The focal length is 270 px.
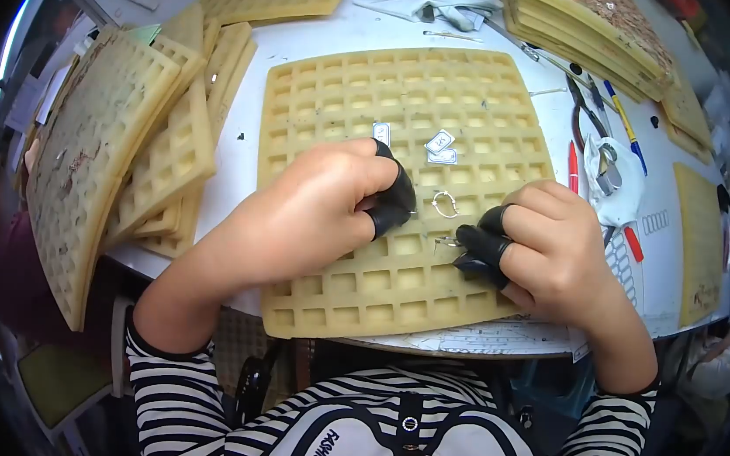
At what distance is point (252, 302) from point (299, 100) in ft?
0.611

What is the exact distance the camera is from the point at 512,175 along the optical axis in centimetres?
20.5

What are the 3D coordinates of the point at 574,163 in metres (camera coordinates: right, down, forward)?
(0.209, -0.064, 0.203)

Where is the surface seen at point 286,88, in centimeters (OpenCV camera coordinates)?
(-7.6, -13.3, 22.5)

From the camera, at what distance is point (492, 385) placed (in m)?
0.455

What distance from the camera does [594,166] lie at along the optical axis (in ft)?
0.663

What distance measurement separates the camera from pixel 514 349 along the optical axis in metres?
0.192

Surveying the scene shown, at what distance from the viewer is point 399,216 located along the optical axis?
0.593 ft

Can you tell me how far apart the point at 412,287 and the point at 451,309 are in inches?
1.36

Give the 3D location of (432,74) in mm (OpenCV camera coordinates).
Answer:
(63, -145, 218)

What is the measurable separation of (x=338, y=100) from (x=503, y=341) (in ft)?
0.841

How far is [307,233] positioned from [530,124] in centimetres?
22.8

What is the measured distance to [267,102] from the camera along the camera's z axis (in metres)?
0.225

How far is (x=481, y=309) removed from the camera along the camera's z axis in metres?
0.184

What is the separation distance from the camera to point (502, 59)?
215 millimetres

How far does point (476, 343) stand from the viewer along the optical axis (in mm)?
197
